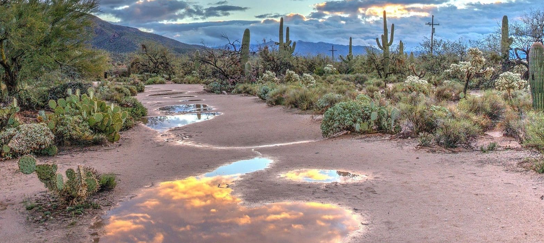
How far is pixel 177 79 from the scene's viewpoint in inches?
1818

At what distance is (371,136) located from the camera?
12.2 m

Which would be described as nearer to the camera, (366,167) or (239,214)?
(239,214)

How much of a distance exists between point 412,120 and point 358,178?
4676 mm

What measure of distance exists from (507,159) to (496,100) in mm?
7633

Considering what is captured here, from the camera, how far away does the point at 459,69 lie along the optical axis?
1843 cm

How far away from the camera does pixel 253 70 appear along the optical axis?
3391cm

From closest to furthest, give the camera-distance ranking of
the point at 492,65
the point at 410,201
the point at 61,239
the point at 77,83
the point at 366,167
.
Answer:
the point at 61,239
the point at 410,201
the point at 366,167
the point at 77,83
the point at 492,65

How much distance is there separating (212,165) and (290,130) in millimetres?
5145

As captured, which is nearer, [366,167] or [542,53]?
[366,167]

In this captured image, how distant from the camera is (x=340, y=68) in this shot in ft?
146

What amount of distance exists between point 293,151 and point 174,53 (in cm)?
6069

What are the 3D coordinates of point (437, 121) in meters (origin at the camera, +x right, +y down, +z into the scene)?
(4.36, 0.00, 11.44)

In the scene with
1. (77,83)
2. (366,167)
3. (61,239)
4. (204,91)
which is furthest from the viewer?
(204,91)

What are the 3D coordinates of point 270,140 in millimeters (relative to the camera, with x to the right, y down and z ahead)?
(-49, 542, 12809)

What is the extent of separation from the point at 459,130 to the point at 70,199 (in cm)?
816

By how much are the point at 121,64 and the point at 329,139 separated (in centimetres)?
5403

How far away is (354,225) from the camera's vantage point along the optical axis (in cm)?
575

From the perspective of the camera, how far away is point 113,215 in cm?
643

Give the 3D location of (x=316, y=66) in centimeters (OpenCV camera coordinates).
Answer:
(448, -558, 4447)

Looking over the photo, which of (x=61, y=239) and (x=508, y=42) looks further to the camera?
(x=508, y=42)

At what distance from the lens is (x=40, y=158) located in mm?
10049

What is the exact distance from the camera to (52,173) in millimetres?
6702
